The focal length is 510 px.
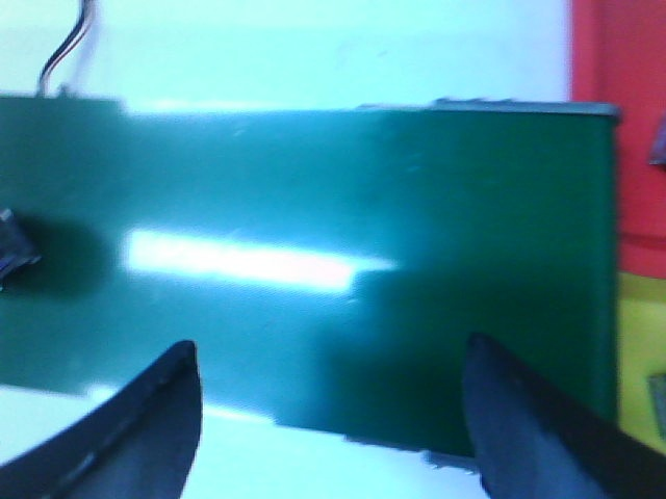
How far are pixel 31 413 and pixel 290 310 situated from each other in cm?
20.0

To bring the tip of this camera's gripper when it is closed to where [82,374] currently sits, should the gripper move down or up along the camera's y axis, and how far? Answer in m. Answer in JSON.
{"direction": "down", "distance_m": 0.030}

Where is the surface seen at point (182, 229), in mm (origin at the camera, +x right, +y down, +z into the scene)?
(-67, -4, 235)

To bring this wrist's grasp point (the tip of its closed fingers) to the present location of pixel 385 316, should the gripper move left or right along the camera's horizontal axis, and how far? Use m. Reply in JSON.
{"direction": "right", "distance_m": 0.021}

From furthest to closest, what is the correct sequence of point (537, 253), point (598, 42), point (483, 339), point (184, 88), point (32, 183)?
point (184, 88), point (598, 42), point (32, 183), point (537, 253), point (483, 339)

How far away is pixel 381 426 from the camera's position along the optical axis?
0.709ft

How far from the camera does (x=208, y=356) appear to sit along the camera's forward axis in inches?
8.99

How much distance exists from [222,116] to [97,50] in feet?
0.49

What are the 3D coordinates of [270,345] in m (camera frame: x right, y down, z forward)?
(-0.026, 0.048, 0.225)

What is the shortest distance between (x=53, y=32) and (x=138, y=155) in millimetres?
162

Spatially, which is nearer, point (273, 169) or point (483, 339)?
point (483, 339)

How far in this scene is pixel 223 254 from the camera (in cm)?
23.2

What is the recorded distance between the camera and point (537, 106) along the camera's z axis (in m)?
0.22

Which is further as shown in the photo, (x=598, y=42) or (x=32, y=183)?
(x=598, y=42)

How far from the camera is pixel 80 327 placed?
9.31 inches

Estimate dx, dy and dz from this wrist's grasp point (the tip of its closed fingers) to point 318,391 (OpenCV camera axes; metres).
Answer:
(-0.008, 0.034, 0.104)

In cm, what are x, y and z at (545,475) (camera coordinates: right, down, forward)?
(3.2, 3.6, 7.7)

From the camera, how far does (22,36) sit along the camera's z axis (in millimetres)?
339

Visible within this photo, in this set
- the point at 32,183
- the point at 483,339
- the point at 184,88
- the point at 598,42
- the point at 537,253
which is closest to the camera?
the point at 483,339

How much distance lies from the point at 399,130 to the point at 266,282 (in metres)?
0.09

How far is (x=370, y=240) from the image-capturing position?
22.4 centimetres

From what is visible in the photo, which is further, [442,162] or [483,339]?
[442,162]

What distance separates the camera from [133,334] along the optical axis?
9.19 inches

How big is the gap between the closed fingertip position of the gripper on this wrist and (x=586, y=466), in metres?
0.06

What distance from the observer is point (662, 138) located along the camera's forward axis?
10.65 inches

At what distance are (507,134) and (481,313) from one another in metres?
0.08

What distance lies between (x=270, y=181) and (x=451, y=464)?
5.60 inches
